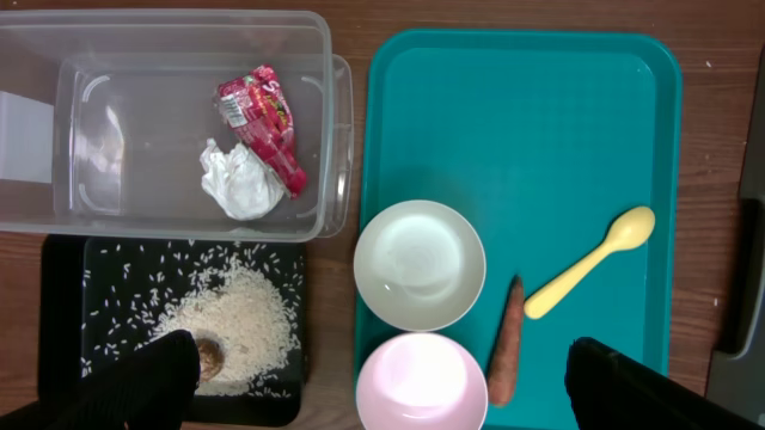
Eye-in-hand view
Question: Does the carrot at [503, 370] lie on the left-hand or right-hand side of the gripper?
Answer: Looks like right.

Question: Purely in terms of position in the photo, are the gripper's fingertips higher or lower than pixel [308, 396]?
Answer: In the photo, the gripper's fingertips appear higher than pixel [308, 396].

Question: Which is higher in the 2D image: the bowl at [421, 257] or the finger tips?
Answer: The bowl at [421, 257] is higher in the 2D image.

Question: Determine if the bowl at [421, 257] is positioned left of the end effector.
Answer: no

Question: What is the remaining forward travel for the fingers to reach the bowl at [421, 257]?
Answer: 26.8 centimeters in the pointing direction.

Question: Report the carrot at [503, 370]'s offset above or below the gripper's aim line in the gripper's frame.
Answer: It's 22.7 centimeters down.

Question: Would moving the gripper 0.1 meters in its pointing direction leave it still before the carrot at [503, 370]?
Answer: yes

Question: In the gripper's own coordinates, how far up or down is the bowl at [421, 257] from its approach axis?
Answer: The gripper should go 14.2 centimeters down.

